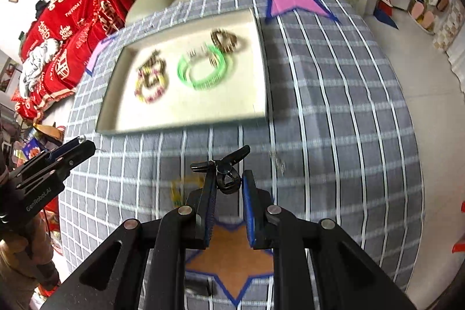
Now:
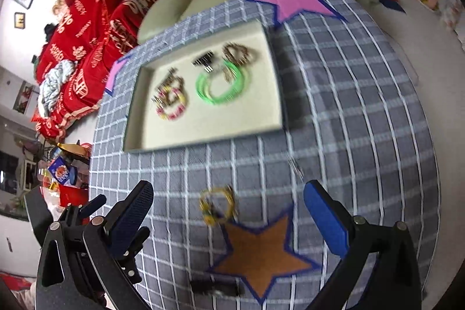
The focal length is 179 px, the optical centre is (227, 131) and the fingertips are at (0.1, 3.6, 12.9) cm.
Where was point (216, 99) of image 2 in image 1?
[197, 83]
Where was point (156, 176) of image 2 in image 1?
[128, 162]
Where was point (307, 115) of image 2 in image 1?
[292, 108]
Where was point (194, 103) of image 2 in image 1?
[174, 87]
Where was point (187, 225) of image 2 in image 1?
[157, 216]
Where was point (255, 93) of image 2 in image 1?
[239, 80]
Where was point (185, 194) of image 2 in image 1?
[156, 182]
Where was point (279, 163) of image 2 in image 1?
[260, 155]
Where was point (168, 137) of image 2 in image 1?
[143, 119]
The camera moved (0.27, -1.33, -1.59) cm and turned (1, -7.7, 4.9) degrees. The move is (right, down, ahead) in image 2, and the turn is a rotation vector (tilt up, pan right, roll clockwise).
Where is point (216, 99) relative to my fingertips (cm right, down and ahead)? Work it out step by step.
Same point in image 1: (197, 83)
Lens distortion: too large to triangulate
Estimated depth ≈ 27.4 cm
Right of the camera ≈ -1.8 cm
Down from the camera ≈ -5.0 cm
Offset = (right, down, depth) - fingertips = (-1.8, -5.0, 27.4) - (0.1, 3.6, 12.9) = (-1.9, -8.6, 14.5) cm
Would closing now pinch that exact spot? no
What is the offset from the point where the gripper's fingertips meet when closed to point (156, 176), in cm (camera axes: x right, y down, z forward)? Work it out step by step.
Same point in image 1: (128, 162)
Lens distortion: too large to triangulate
Estimated depth ≈ 29.0 cm
Right of the camera ≈ -12.5 cm
Down from the camera ≈ 8.0 cm
Offset = (right, down, depth) - fingertips = (-12.5, 8.0, 29.0) - (0.1, 3.6, 12.9) = (-12.6, 4.4, 16.1) cm
Would closing now pinch that exact spot? no
